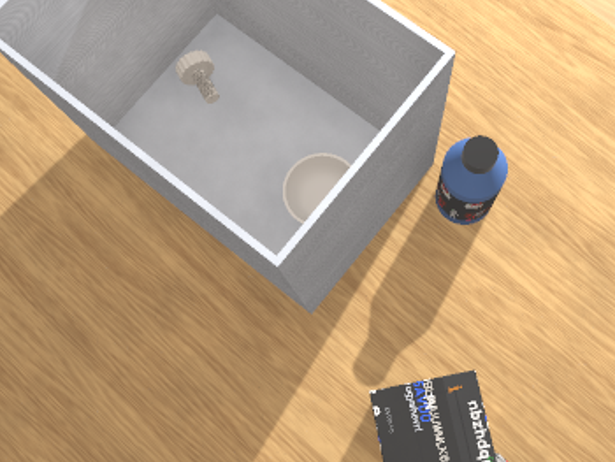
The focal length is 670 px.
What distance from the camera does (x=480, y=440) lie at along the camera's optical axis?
412 mm

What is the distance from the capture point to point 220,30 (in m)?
0.757

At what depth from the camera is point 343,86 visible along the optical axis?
0.676 meters

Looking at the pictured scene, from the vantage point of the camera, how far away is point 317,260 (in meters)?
0.538

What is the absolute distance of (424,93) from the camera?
0.484 m

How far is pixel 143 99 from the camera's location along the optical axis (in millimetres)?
745

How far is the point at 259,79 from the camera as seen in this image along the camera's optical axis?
2.415ft

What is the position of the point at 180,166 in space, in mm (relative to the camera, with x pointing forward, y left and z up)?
(719, 133, 68)

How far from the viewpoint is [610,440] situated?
1.972 feet

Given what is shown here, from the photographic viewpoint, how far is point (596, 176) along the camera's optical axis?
2.198ft

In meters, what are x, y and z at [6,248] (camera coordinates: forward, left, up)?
(0.719, 0.313, -0.019)
